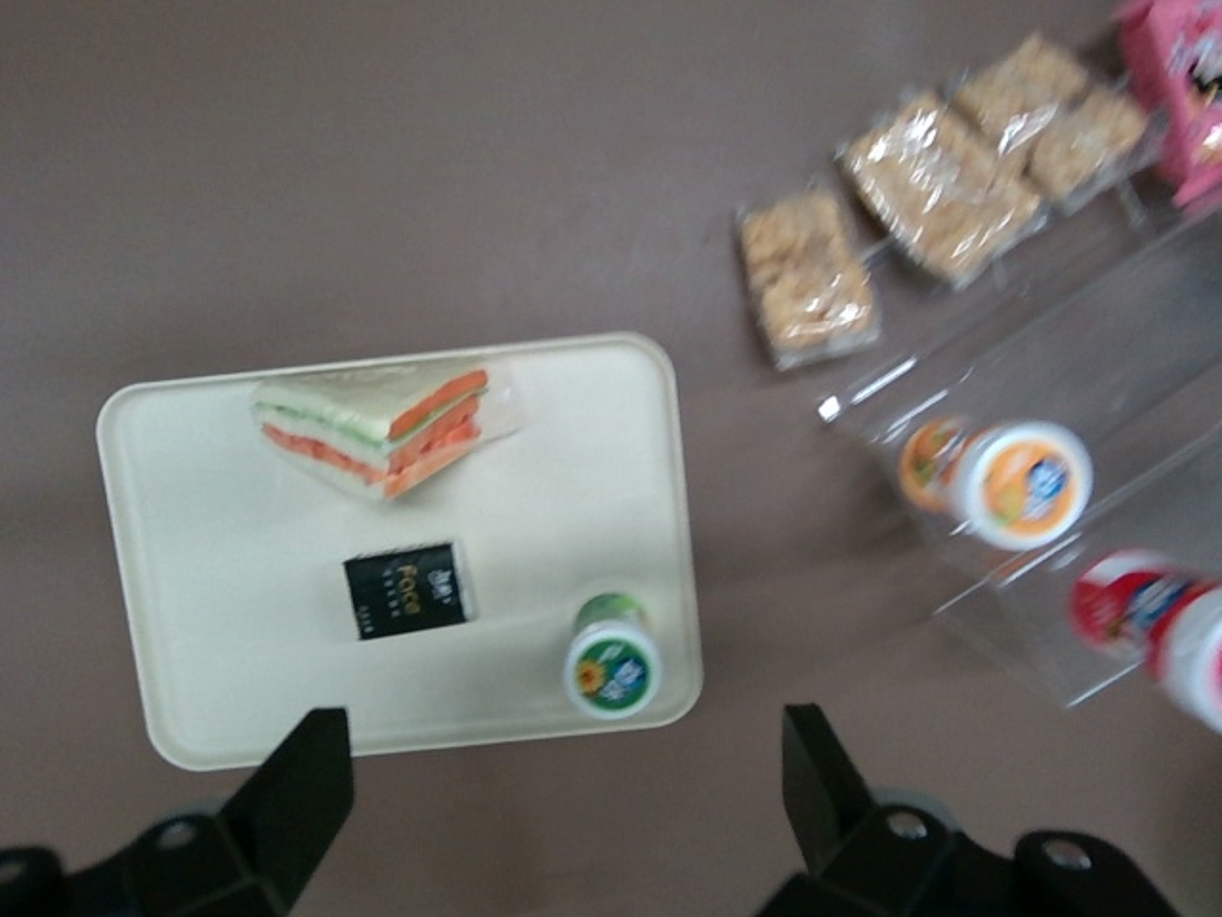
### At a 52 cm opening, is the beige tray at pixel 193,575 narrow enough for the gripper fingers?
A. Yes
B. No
A.

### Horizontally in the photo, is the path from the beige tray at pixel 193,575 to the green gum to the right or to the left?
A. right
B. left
A.

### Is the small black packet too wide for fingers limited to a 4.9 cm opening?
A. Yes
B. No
A.

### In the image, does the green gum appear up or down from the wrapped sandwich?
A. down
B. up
A.

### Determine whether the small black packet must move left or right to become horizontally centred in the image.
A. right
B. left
A.

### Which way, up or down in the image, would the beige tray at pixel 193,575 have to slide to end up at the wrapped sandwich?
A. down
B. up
B.

